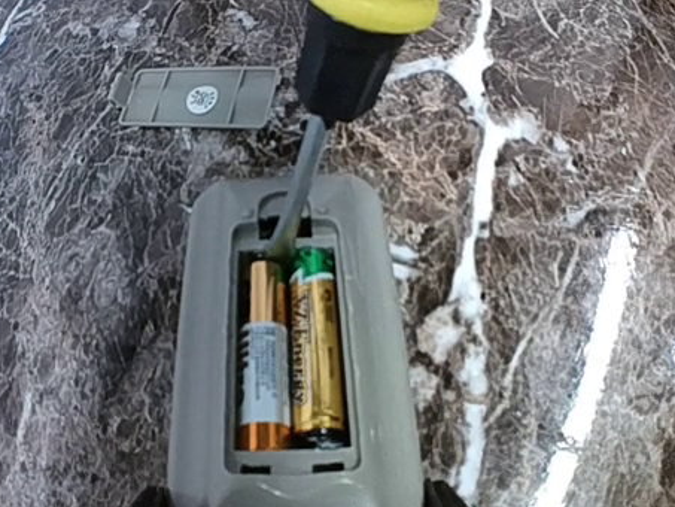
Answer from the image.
1. the camera and the spot at 178,39 less than 300 millimetres apart?
yes
2. Estimate the true distance between the spot at 178,184 and the spot at 391,200. I need it in millimetres. Tell me briefly.
Around 67 millimetres, point to point.
3. Am I right that the spot at 583,415 is closer to the camera than the spot at 391,200, or not?
yes
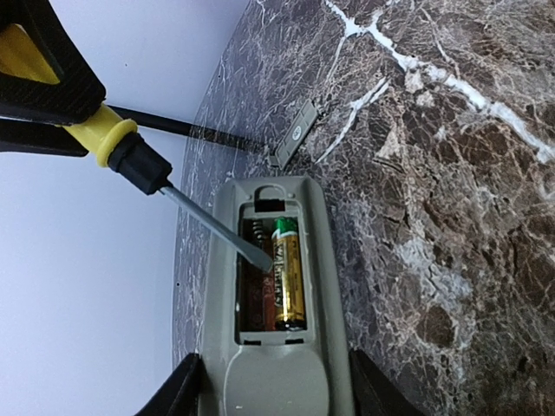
4. the camera and the spot at 35,235 less than 1100 millimetres apart?
yes
5. Estimate the true distance between the spot at 504,56 and the spot at 344,232. I need it in millimetres. Tell me briefly.
Around 114 millimetres, point to point.
6. Am I right that the spot at 157,24 is closer to the camera than the spot at 425,282, or not?
no
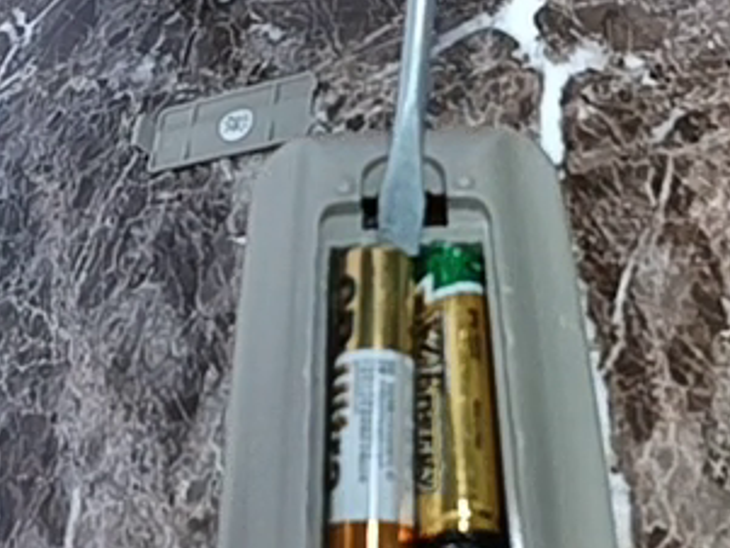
7. the camera and the spot at 202,30 less than 680 millimetres apart?
yes
8. Estimate the true distance between the spot at 202,30 and the spot at 124,520. I need it in millimetres. Tell me briefly.
Around 163 millimetres, point to point.
9. Am I right that the spot at 398,512 is closer to the camera than the spot at 54,117, or not?
yes
